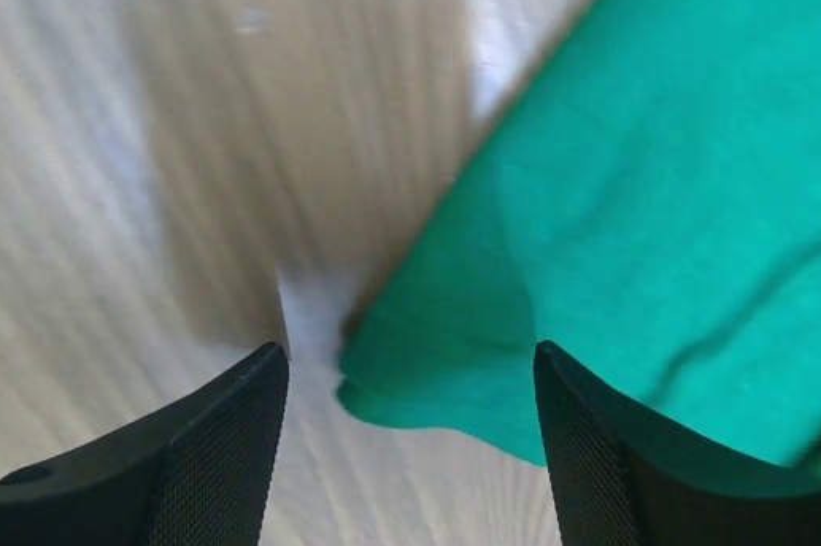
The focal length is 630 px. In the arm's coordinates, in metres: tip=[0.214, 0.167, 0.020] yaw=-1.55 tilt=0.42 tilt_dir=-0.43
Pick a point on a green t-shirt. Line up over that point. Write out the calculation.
Green t-shirt: at (701, 205)
Going straight down, the gripper lands at: (400, 336)
Offset right in the picture ≈ 0.076 m
Offset up in the picture ≈ 0.029 m
Picture right, in the arm's axes = (cos(yaw), sin(yaw)) = (cos(-1.55), sin(-1.55)) = (0.021, -1.000)
Picture up, in the arm's axes = (-sin(yaw), cos(yaw)) = (1.000, 0.021)
Move = offset right × picture right + offset up × picture up = 0.076 × (0.021, -1.000) + 0.029 × (1.000, 0.021) = (0.031, -0.075) m
Target = tip + move = (0.214, 0.167) + (0.031, -0.075) = (0.245, 0.092) m
Length of the move = √(0.031² + (-0.075)²) = 0.081 m
Already lined up (within 0.02 m)? 0.081 ≥ 0.02, so no
